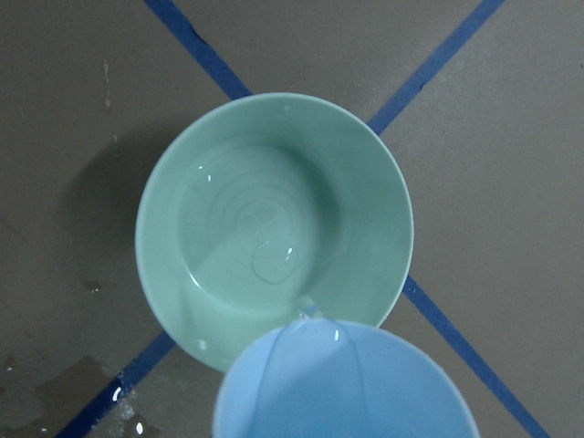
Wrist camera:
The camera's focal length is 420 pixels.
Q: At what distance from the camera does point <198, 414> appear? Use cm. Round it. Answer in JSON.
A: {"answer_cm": 22}
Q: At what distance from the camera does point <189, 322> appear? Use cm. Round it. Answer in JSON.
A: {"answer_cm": 18}
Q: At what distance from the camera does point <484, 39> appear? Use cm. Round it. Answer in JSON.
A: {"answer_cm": 25}
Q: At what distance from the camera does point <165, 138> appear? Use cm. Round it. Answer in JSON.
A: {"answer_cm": 20}
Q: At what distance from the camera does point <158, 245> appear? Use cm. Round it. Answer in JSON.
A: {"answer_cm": 18}
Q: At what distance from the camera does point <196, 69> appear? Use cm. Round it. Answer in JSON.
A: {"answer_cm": 20}
